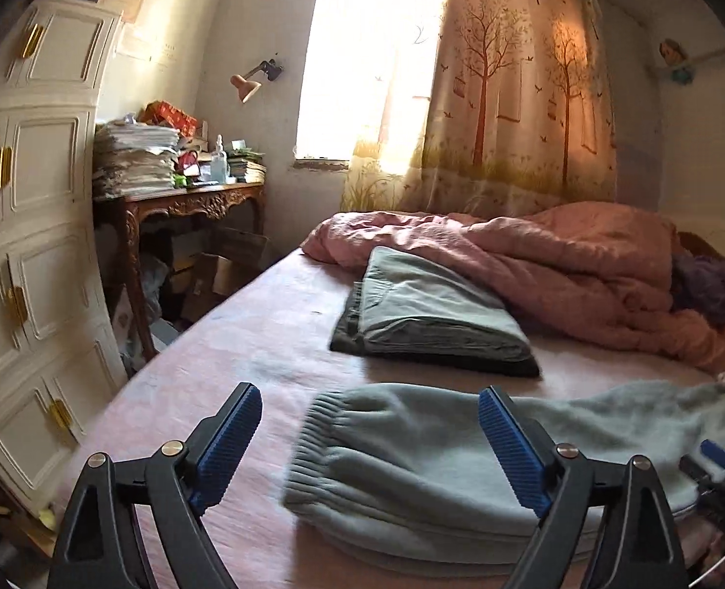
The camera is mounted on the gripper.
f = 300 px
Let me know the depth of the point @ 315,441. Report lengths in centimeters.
About 20.0 centimeters.
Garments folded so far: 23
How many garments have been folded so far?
So far, 23 garments have been folded.
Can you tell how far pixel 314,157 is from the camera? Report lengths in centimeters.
About 137.0 centimeters.
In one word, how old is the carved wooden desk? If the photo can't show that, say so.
Unknown
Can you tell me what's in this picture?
Two dark gripper arms with blue pads reach over a bed holding grey-green clothing and a rumpled pink quilt, with a cluttered wooden desk, pale cabinets and a curtained window behind.
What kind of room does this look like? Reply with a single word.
Bedroom
